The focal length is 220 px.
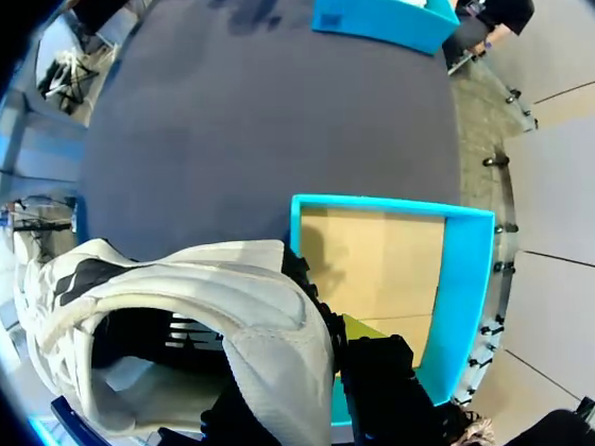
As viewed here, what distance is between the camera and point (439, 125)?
37.4 cm

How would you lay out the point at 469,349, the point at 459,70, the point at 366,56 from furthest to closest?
the point at 459,70 → the point at 366,56 → the point at 469,349

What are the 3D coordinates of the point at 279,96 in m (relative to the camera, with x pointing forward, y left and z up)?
(0.380, 0.040, 0.243)

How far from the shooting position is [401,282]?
38.3cm

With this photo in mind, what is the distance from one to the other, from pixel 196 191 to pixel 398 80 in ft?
1.54

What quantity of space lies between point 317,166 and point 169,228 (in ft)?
1.02

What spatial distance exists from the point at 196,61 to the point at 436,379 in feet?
2.88

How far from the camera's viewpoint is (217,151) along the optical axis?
0.39m

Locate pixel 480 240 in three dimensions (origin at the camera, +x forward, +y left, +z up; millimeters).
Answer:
(267, -289, -25)

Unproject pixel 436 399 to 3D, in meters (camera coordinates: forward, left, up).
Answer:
(0.266, -0.255, -0.343)

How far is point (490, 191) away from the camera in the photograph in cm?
112.8

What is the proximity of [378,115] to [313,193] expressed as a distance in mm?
202

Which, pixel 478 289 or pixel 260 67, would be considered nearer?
pixel 478 289

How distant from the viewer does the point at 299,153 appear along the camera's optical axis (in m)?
0.38

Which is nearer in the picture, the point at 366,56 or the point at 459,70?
the point at 366,56

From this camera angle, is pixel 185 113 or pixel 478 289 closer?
pixel 478 289

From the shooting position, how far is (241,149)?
386 millimetres

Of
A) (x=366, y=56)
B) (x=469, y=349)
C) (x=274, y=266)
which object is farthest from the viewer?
(x=366, y=56)

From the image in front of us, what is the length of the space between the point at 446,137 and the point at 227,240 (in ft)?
1.61

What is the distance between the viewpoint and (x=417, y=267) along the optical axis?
14.97 inches

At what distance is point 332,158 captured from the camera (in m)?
0.38

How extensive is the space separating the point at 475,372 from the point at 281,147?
2.33 m

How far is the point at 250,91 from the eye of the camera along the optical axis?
0.38 meters
